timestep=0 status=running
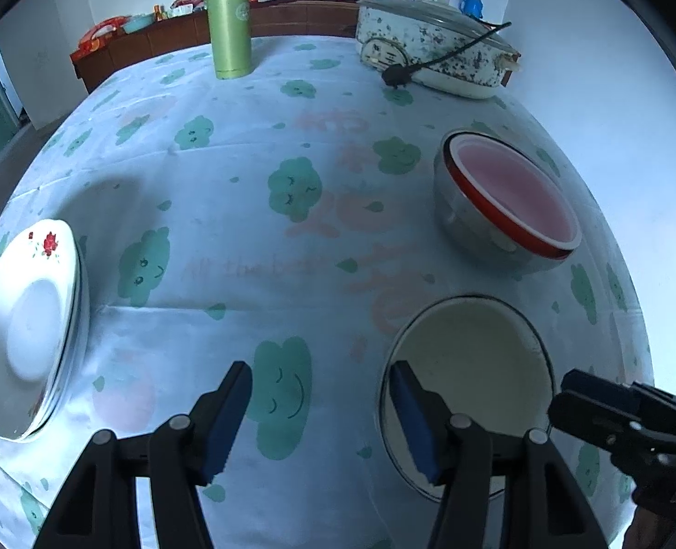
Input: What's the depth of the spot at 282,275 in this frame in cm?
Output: ~17.8 cm
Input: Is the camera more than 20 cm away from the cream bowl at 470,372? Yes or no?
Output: No
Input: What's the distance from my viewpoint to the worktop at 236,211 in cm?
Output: ~20.0 cm
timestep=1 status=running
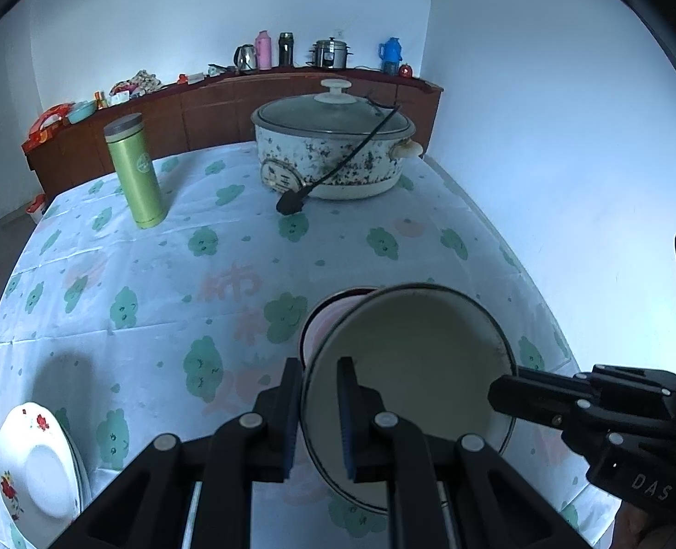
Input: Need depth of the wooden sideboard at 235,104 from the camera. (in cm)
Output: ~166.2 cm
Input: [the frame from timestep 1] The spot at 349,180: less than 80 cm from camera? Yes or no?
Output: Yes
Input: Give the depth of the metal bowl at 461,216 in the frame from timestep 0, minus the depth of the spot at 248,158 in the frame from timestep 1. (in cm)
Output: -38.2 cm
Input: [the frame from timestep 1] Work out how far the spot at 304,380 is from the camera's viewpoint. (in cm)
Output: ~10.4 cm
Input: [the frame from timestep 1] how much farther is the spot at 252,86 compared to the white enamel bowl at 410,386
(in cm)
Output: ~146.0 cm
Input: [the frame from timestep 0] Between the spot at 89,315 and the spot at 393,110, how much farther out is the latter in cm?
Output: ~15.3 cm
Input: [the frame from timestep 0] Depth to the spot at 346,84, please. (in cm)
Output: ~32.4 cm
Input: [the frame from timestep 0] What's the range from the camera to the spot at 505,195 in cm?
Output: ~21.2 cm
